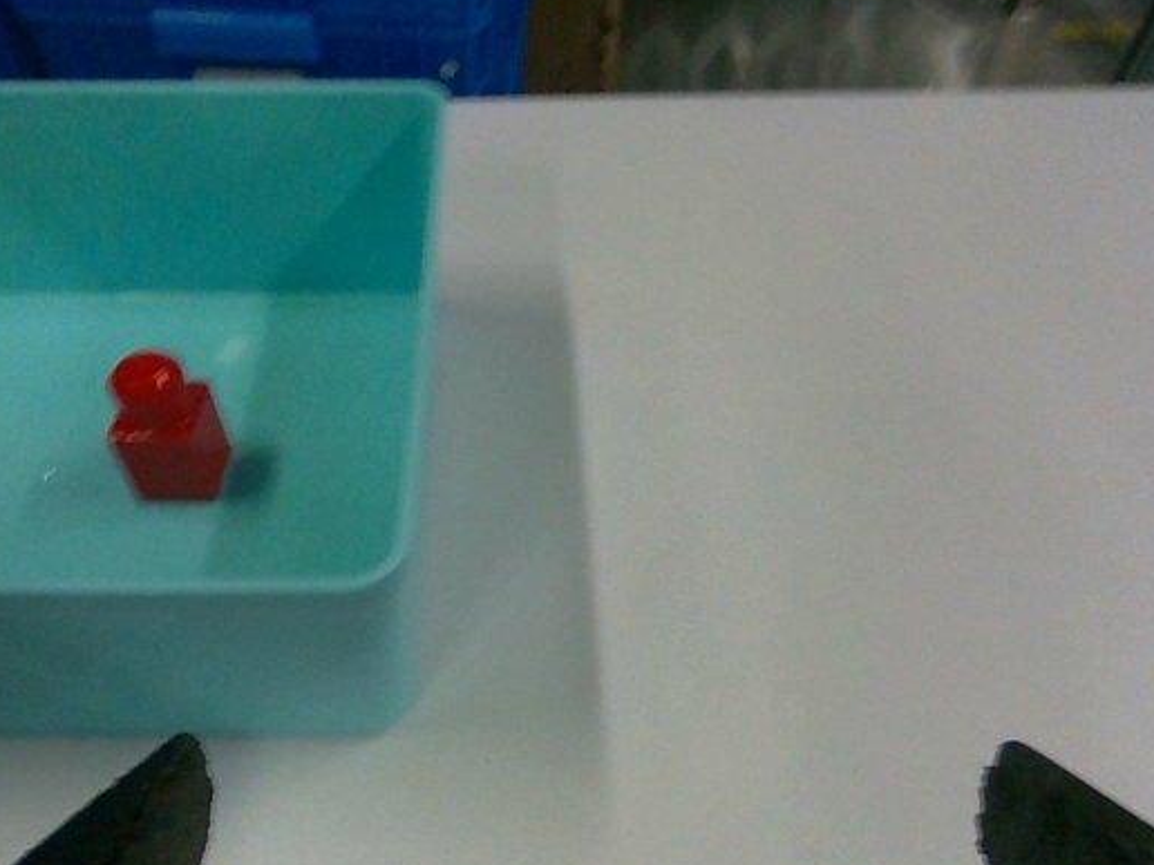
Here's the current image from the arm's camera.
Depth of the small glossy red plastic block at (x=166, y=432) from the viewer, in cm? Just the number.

31.2

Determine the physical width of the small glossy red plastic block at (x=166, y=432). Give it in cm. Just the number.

3.8

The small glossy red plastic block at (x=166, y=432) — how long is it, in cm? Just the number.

5.3

